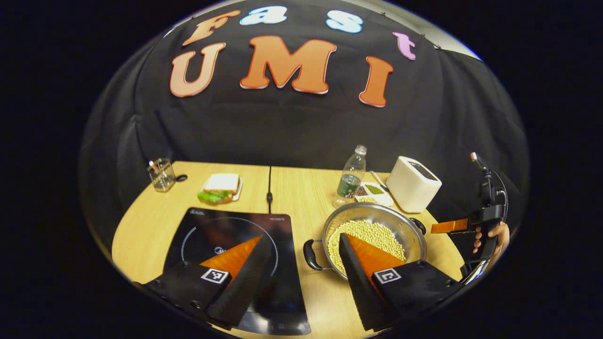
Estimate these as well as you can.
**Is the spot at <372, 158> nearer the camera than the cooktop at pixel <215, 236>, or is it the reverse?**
The cooktop at pixel <215, 236>.

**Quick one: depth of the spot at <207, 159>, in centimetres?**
63.1 centimetres.

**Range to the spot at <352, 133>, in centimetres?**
60.9 centimetres.

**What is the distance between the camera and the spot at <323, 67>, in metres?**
0.443 metres.

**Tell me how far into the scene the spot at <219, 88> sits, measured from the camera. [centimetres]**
44.8 centimetres.

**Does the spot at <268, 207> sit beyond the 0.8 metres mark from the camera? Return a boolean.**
False

